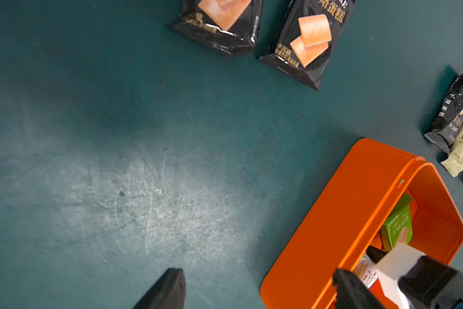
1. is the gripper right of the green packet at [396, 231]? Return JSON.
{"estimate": false}
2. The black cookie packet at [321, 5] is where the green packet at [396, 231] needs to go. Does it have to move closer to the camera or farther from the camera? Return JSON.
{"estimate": "closer"}
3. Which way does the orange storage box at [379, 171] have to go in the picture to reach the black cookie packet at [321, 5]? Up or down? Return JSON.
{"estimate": "up"}
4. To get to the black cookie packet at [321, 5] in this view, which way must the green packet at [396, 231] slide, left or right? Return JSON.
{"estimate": "left"}
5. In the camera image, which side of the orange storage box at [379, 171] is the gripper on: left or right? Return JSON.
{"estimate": "left"}
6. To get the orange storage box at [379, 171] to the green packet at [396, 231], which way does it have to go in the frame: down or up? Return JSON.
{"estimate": "down"}
